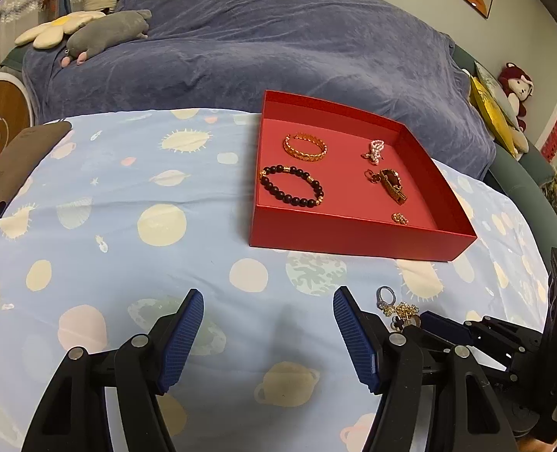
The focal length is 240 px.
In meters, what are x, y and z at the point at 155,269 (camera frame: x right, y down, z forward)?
(-0.095, 0.033, 0.166)

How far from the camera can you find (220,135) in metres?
0.29

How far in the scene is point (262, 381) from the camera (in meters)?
0.13

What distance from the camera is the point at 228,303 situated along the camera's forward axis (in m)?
0.16

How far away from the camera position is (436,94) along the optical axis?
0.87 m

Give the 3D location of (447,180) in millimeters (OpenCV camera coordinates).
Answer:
(332, -91, 378)

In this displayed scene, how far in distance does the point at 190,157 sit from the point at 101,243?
0.14 metres

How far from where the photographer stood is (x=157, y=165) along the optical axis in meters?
0.23

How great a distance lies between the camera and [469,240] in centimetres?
19.7

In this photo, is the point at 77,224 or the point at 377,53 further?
the point at 377,53

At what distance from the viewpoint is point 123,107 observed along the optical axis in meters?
0.63

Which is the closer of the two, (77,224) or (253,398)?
(253,398)

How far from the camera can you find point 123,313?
13.8 centimetres

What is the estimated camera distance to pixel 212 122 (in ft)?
1.02

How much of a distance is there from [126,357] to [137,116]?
0.36 metres

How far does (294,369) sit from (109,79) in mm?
953

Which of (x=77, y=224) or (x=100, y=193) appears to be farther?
(x=100, y=193)

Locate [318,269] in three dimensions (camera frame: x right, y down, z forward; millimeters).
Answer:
(33, 36, 194)

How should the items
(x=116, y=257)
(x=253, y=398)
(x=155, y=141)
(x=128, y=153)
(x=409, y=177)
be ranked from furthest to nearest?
(x=409, y=177) > (x=155, y=141) > (x=128, y=153) > (x=116, y=257) > (x=253, y=398)

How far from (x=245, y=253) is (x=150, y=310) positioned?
8.8 cm

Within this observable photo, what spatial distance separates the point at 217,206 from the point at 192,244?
0.05 m

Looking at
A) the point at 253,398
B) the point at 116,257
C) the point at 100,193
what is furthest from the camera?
the point at 100,193

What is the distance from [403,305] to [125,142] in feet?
1.21
